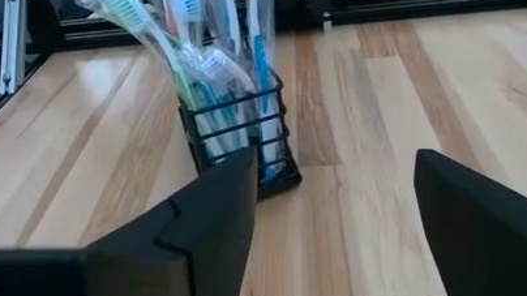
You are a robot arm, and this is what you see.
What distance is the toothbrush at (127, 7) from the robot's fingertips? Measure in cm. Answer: Something like 19.9 centimeters.
